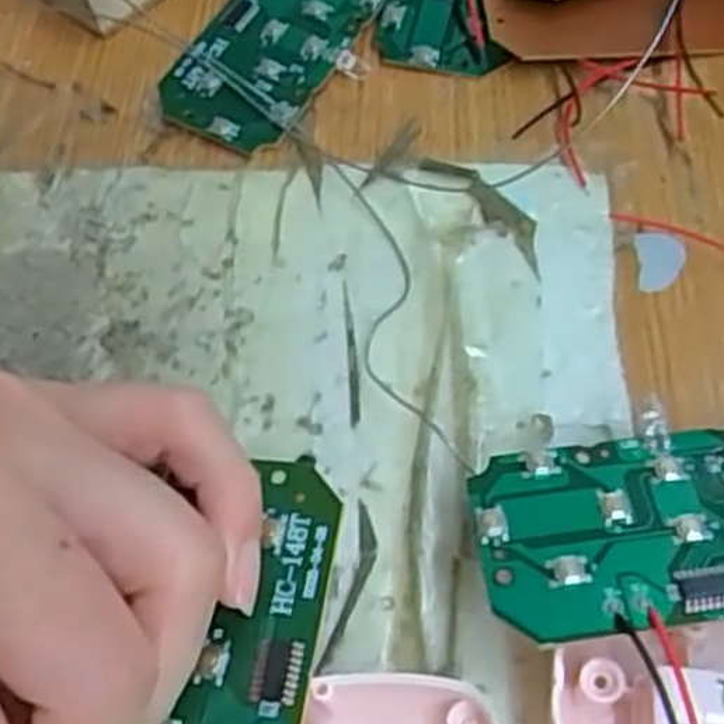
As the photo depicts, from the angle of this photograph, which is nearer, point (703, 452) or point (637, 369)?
point (703, 452)

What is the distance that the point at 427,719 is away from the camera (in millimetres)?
175

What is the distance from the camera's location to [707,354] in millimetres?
215

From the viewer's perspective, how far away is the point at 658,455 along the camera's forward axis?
0.607ft

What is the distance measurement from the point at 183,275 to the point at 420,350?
6.0 centimetres

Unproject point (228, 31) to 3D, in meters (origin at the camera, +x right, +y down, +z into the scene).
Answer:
(-0.036, -0.089, 0.272)

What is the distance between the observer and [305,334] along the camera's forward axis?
0.227 m

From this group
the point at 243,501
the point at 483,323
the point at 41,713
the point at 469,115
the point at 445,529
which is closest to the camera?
the point at 41,713

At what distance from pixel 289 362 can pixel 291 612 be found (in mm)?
64

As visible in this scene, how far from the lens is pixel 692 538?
0.173 meters

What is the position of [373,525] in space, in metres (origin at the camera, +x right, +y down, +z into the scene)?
(0.003, 0.032, 0.201)

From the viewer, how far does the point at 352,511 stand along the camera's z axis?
0.203 metres

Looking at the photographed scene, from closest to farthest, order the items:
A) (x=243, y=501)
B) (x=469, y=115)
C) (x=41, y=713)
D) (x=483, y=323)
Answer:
(x=41, y=713)
(x=243, y=501)
(x=483, y=323)
(x=469, y=115)

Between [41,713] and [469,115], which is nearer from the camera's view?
[41,713]

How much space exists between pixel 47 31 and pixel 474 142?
12.9 centimetres

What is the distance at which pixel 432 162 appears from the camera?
0.247 m

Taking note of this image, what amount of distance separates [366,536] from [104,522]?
0.195 feet

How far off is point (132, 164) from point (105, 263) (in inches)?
1.24

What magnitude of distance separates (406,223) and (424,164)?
19 millimetres

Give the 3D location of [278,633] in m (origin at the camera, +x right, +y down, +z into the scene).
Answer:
(-0.014, 0.046, 0.172)

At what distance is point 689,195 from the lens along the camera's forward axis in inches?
9.26

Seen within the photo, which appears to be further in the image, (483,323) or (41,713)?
(483,323)

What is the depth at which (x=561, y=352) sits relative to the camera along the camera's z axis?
21.6 centimetres
